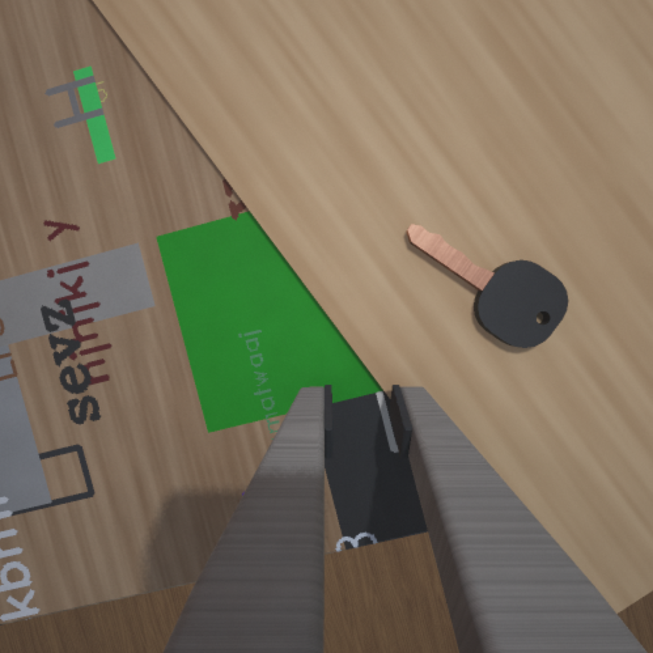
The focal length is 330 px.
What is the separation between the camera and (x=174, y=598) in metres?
1.06

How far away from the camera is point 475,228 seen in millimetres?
99

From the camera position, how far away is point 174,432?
0.11 meters

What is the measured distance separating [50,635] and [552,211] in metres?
1.73

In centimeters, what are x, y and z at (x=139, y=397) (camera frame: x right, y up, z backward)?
(-6.1, -2.3, -10.7)

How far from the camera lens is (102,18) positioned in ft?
0.33

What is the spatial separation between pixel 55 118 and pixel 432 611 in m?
1.39

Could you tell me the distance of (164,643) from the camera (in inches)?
42.33

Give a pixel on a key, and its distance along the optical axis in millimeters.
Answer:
(503, 292), 96 millimeters

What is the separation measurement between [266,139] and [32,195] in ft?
0.26

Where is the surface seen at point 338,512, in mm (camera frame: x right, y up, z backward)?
(4, -60, -108)

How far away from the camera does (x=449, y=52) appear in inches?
3.77

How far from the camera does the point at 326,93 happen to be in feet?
0.32

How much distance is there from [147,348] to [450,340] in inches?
3.79

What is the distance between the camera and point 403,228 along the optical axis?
9.9 centimetres
